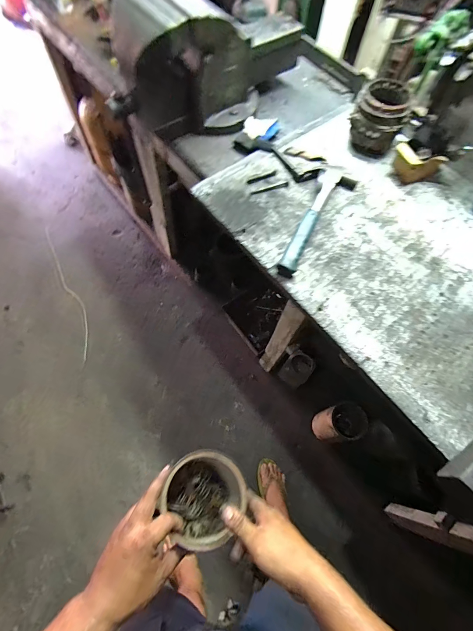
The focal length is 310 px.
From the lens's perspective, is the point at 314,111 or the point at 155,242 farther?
the point at 155,242

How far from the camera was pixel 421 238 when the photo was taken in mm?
703

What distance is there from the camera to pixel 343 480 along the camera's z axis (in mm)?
1268

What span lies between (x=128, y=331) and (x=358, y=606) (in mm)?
1374

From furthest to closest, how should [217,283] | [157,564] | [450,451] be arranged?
1. [217,283]
2. [450,451]
3. [157,564]

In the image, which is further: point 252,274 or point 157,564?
point 252,274

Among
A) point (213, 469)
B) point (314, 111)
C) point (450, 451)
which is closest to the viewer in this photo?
point (450, 451)

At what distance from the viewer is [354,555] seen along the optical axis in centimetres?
120.2

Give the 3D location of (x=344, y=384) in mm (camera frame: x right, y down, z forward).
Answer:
(442, 283, 1254)

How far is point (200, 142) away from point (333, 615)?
987 millimetres

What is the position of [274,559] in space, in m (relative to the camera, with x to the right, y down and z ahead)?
(0.046, 0.297, 0.375)

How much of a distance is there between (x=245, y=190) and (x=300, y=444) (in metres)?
1.049

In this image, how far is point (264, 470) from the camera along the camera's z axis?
4.067 feet

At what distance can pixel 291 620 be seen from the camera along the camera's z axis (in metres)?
0.488

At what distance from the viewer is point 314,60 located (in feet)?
3.106

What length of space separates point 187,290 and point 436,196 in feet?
3.691

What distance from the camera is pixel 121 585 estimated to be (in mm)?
376

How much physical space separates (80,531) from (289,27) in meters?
1.799

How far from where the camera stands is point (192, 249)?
1.542 metres

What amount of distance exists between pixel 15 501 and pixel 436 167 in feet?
5.766

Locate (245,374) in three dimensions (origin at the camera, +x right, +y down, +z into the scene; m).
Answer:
(0.040, 0.276, 1.443)

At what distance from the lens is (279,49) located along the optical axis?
2.827 feet

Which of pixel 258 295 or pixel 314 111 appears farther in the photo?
pixel 258 295
